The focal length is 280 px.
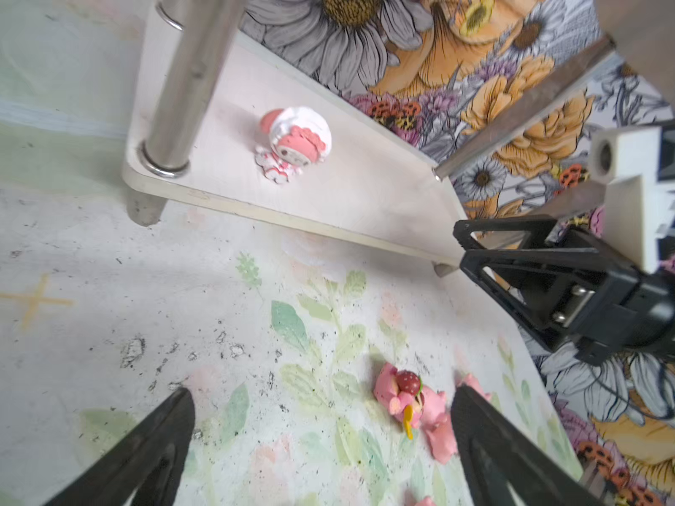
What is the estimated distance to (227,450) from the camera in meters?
0.194

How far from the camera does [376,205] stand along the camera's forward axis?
1.121ft

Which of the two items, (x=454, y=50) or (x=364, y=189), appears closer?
(x=364, y=189)

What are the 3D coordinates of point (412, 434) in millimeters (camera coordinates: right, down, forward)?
(76, 174, 300)

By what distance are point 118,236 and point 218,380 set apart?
12.3 centimetres

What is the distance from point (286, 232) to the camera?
0.316 metres

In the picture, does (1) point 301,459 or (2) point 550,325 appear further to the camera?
(1) point 301,459

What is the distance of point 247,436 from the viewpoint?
0.206 m

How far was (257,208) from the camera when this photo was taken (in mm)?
219

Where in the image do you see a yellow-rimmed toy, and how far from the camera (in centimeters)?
(406,396), 28.0 centimeters

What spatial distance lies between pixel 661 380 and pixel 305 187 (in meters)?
0.766

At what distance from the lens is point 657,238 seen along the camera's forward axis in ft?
0.619

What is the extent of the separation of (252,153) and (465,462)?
23.1 cm

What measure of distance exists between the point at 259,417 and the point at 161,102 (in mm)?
208

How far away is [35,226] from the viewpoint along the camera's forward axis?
6.80 inches

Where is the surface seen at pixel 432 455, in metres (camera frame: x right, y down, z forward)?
(0.103, 0.207, 0.323)

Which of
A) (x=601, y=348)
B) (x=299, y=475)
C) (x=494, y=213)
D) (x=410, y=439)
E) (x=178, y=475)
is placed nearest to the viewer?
(x=178, y=475)

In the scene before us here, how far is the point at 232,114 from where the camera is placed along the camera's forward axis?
0.792 feet
